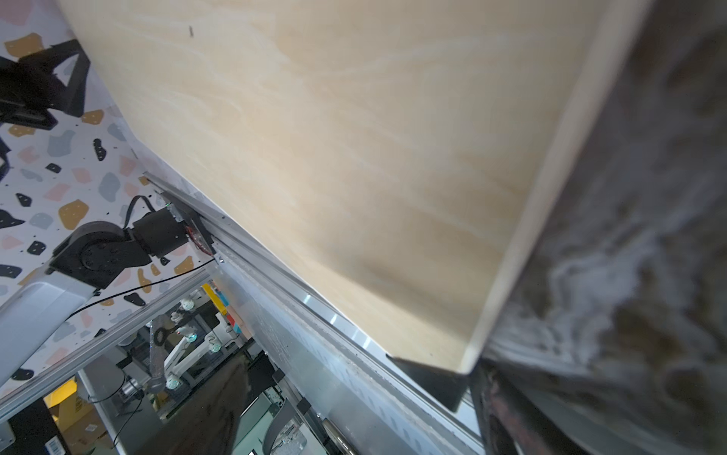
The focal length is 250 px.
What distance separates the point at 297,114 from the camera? 6.9 cm
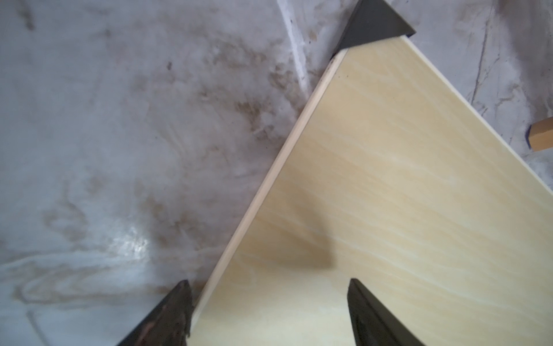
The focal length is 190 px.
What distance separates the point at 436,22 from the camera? 12.0 cm
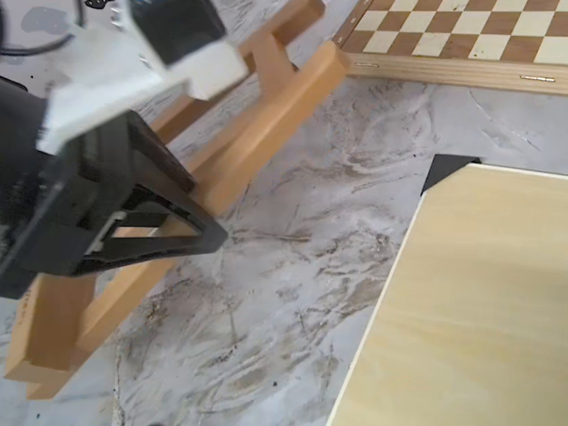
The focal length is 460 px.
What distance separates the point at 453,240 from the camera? 28.1 cm
